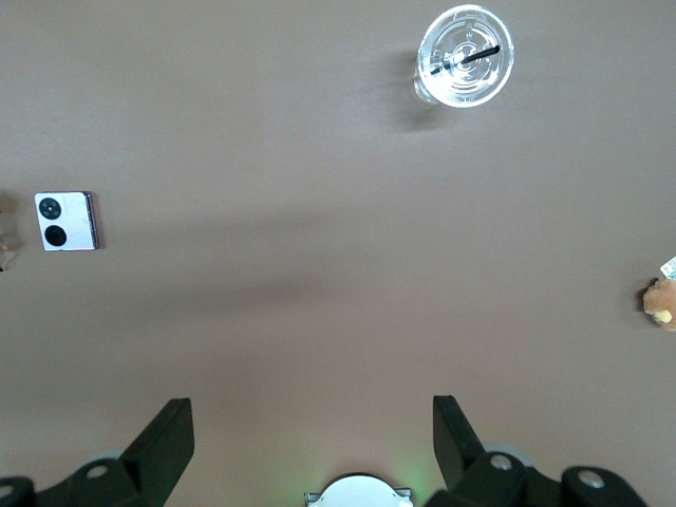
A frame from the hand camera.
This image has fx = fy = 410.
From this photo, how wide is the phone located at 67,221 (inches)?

Roughly 3.1 inches

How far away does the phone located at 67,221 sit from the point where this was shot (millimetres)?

Roughly 589 millimetres

